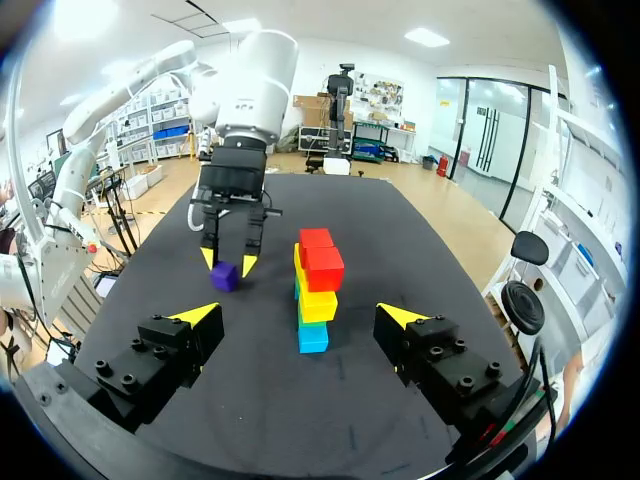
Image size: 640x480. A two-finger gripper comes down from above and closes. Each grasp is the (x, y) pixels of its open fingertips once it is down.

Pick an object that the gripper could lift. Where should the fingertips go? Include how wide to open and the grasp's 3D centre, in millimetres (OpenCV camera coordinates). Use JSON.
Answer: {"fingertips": [[282, 284], [347, 257]], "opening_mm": 82, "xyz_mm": [11, 38, 218]}

